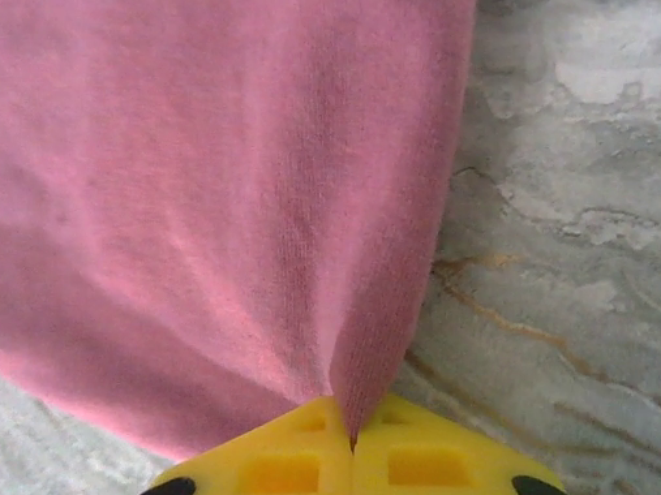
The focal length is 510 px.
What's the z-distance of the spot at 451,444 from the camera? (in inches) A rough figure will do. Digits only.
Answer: 3
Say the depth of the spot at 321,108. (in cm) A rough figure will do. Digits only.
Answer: 10
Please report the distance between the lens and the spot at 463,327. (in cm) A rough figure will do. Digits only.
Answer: 9
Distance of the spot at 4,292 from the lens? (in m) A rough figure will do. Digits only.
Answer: 0.15
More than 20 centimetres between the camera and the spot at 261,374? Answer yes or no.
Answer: no
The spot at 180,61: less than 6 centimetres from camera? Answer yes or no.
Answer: no
